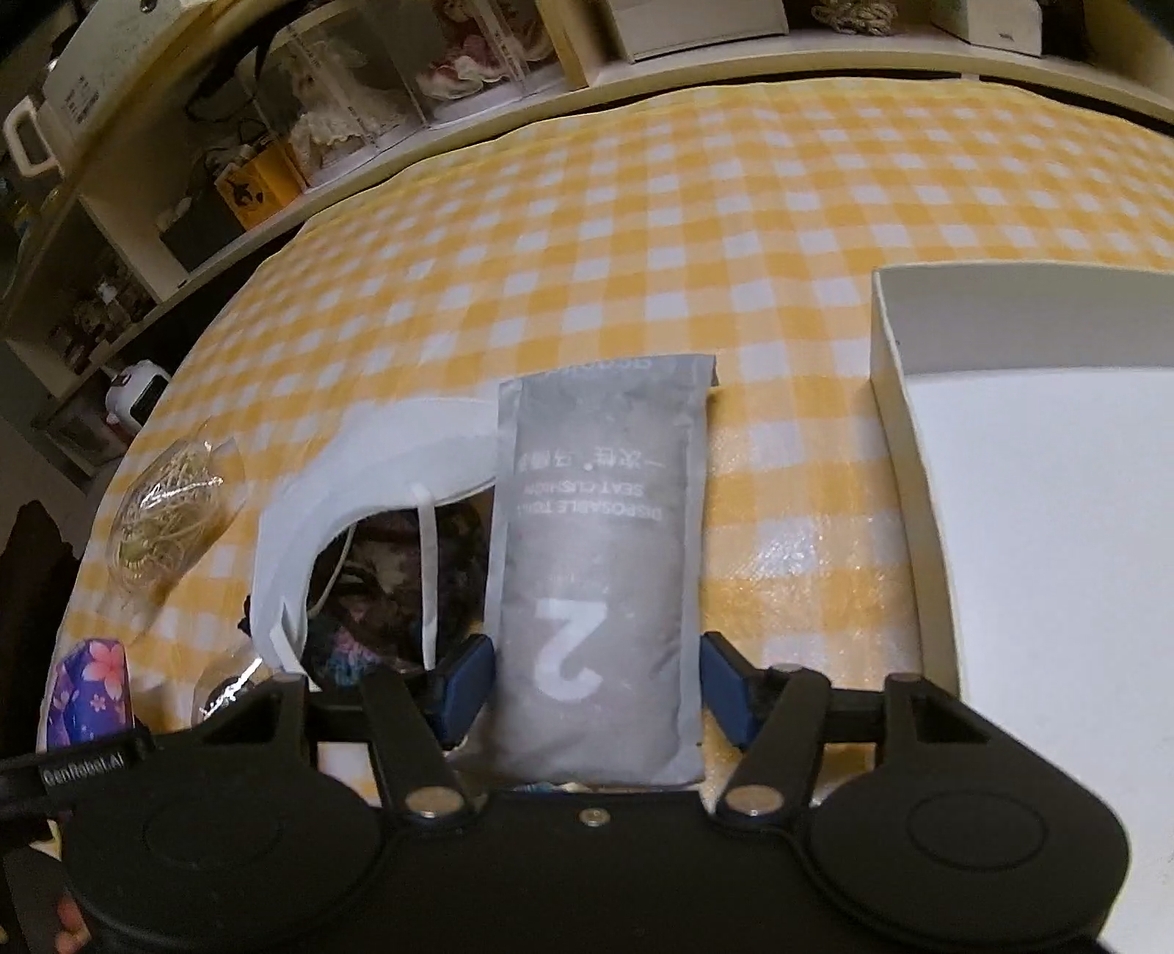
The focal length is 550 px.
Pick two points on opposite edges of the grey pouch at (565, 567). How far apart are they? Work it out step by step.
Real span: about 6.5 cm
Opposite edges: (490, 565), (699, 571)
Apparent span = sqrt((699 - 490)^2 + (571 - 565)^2) = 209 px
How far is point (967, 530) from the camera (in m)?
0.14
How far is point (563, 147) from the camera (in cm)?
35.5
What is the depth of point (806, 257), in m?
0.23
